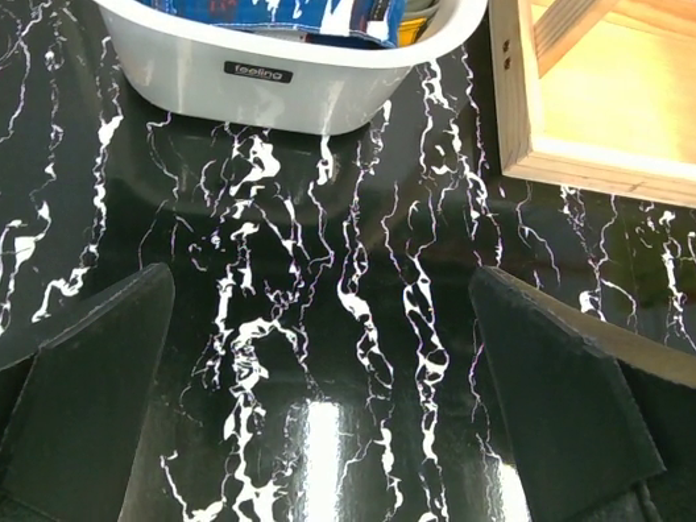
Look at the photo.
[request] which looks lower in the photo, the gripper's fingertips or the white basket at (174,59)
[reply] the gripper's fingertips
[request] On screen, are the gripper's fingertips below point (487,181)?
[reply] yes
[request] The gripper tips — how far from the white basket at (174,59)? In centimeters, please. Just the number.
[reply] 24.5
